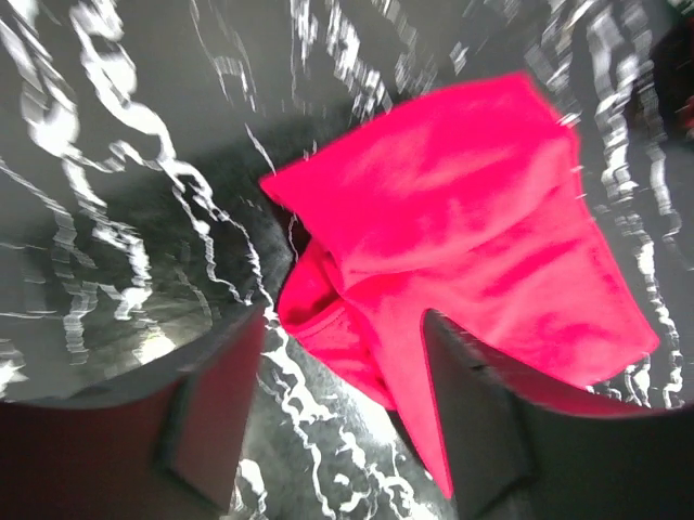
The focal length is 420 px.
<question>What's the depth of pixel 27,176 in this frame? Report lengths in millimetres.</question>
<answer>231 millimetres</answer>
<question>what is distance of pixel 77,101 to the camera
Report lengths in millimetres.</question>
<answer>235 millimetres</answer>
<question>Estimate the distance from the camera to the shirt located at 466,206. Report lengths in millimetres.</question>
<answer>256 millimetres</answer>
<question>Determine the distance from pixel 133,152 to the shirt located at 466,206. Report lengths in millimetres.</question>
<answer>200 millimetres</answer>
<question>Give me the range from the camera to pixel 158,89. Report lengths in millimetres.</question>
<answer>246 millimetres</answer>
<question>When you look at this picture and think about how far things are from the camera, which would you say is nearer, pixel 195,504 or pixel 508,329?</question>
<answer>Pixel 195,504</answer>
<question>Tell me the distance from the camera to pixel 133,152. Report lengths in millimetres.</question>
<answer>245 millimetres</answer>
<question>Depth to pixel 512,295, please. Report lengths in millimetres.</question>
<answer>304 millimetres</answer>
